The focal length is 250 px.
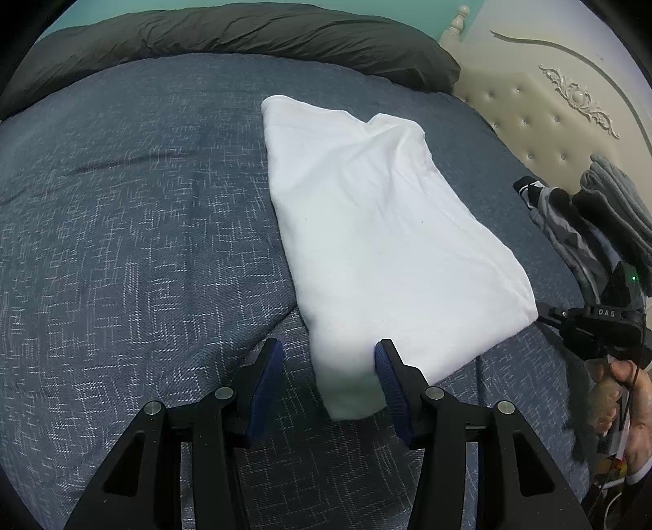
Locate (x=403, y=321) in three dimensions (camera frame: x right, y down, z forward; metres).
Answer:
(0.048, 0.029, 0.148)

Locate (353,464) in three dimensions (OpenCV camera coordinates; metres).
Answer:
(0.016, 0.111, 0.116)

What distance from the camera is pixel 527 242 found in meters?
0.322

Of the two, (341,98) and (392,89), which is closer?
(341,98)

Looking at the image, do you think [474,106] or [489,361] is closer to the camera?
[489,361]

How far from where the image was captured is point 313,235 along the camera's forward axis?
164 millimetres

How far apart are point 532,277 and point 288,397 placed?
0.351m

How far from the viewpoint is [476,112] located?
0.733 metres

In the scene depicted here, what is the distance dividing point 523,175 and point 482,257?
636 mm

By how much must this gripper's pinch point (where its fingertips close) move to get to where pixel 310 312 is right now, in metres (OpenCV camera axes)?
(-0.009, -0.013, 0.014)

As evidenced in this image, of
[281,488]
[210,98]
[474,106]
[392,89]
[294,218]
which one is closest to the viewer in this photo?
[281,488]

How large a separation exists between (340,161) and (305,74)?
1.437 ft

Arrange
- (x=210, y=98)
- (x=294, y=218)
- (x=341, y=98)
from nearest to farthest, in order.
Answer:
1. (x=294, y=218)
2. (x=210, y=98)
3. (x=341, y=98)

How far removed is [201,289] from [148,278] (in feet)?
0.127

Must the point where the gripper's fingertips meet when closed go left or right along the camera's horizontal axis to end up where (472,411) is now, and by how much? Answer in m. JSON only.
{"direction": "right", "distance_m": 0.052}

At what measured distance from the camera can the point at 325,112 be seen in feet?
0.935

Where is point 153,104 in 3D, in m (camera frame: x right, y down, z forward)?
(-0.261, -0.256, 0.241)

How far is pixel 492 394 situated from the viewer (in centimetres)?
16.2

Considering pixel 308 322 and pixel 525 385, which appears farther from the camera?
pixel 525 385

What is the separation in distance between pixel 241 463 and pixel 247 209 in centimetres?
17.4

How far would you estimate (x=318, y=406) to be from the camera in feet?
0.433

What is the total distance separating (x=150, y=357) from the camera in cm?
11.0

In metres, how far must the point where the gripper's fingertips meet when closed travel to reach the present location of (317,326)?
0.012

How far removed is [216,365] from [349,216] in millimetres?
135

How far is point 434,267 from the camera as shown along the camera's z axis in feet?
0.602

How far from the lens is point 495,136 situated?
0.678 metres

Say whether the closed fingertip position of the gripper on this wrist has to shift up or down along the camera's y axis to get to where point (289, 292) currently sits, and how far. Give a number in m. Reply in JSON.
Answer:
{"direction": "up", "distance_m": 0.024}
